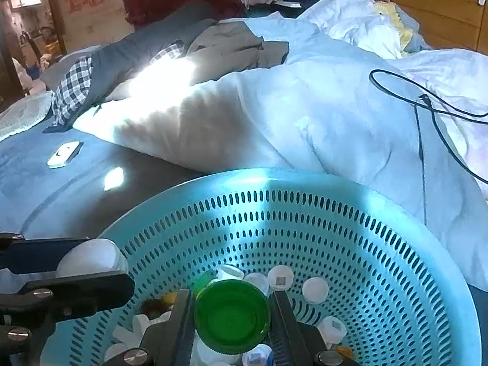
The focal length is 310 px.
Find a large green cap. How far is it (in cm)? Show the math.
Pixel: (232, 314)
Endpoints: (232, 279), (232, 354)
Size in pixels = 354 - 279 = 75 px
Actual size ≈ 3.0 cm
Distance from the camera = focal length * actual size / size in pixels = 310 * 3.0 / 75 = 12.4 cm
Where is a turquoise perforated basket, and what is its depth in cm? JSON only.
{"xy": [383, 234], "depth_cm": 28.6}
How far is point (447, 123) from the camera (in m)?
0.394
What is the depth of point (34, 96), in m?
1.148
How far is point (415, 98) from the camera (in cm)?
43.8
